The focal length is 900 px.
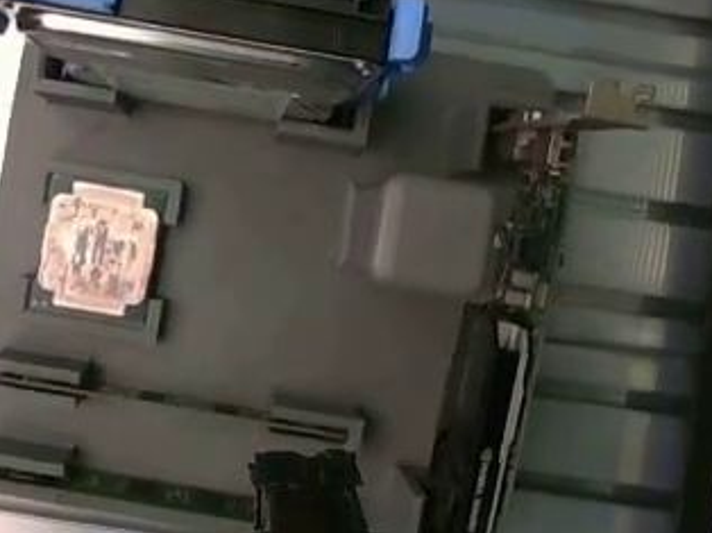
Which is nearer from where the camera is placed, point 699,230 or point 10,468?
point 10,468

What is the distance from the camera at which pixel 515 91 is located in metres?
0.37

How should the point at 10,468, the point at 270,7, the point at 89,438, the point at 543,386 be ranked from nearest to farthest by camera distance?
the point at 270,7, the point at 10,468, the point at 89,438, the point at 543,386

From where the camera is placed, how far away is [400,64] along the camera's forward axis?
8.38 inches

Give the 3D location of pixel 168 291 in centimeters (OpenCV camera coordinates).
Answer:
(-7.6, 1.0, 35.8)

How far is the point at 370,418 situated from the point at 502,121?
13.0cm

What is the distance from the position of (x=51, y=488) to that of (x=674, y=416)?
0.850 feet

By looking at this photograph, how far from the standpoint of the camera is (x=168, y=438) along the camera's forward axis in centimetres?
36.2

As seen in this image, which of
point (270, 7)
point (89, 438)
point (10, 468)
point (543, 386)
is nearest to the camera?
point (270, 7)

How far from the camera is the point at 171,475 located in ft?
1.19

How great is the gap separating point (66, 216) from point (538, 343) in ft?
0.59

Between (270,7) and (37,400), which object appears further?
(37,400)

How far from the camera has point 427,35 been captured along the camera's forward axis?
213 mm

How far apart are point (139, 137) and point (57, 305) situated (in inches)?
2.93

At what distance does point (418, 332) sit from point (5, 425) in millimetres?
171

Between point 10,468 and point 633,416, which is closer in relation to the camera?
point 10,468

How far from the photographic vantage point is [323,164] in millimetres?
363

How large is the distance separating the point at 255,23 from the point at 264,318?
172 mm

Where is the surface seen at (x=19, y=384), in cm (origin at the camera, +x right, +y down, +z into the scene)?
(-12.7, 4.5, 33.0)

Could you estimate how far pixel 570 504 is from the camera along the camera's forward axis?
393mm

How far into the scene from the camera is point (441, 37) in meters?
0.38

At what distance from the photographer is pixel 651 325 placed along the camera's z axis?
0.39 meters

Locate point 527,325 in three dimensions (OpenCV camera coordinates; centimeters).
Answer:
(5.6, 1.9, 31.0)
